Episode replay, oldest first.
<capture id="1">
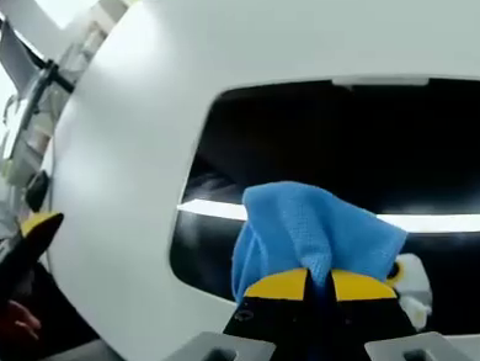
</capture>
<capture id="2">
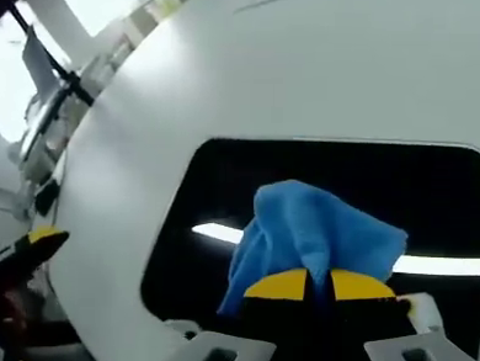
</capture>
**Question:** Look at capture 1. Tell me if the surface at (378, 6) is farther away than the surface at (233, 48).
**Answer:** no

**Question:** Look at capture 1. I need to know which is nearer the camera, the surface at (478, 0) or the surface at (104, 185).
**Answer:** Looks like the surface at (478, 0).

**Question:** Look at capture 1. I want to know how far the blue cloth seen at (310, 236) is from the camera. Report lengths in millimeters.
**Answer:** Roughly 114 millimeters.

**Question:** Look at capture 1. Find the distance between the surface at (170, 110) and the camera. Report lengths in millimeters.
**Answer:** About 262 millimeters.

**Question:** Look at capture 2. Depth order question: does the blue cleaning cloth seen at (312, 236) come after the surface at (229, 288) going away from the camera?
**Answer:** no

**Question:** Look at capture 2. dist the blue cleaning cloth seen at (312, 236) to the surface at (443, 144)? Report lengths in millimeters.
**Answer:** 100 millimeters

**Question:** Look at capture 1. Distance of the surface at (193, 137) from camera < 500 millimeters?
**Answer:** yes

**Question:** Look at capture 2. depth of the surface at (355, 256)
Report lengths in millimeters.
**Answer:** Depth: 109 millimeters.

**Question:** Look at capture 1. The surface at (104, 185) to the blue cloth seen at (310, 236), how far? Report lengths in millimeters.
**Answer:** About 263 millimeters, straight-line.

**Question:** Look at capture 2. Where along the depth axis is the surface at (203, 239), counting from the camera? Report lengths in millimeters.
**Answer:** Around 185 millimeters.

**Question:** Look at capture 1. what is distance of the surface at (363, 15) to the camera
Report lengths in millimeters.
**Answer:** The depth is 180 millimeters.

